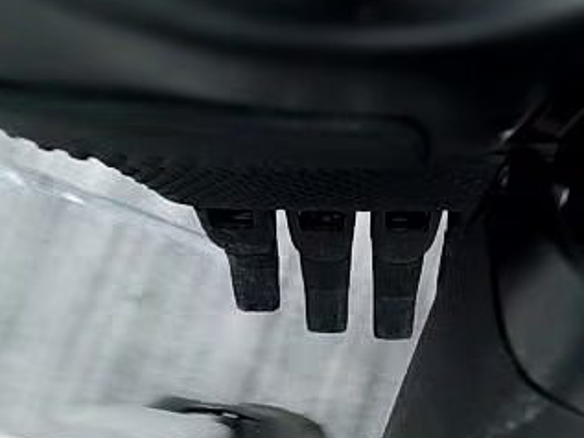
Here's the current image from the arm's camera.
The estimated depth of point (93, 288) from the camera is 23 in.
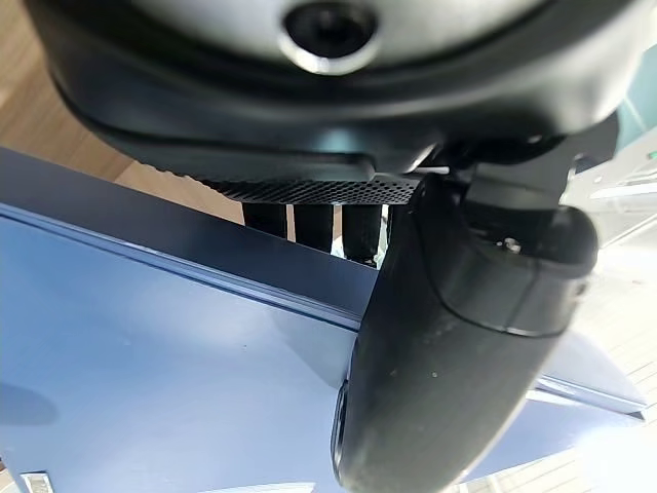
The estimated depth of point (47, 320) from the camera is 4 in.
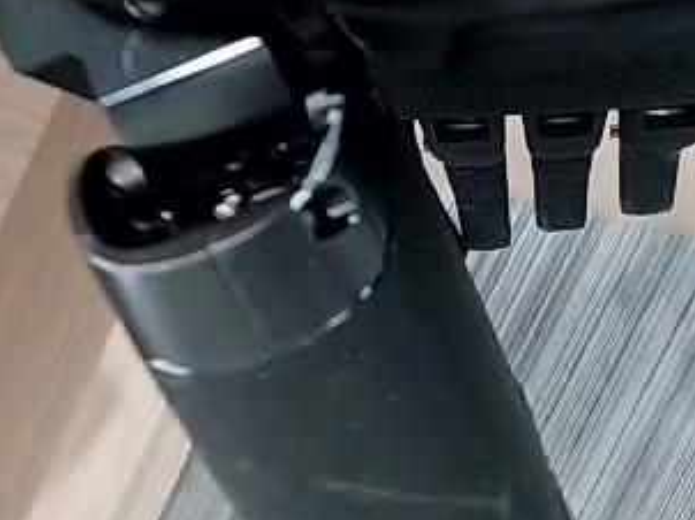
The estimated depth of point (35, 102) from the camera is 33 in.
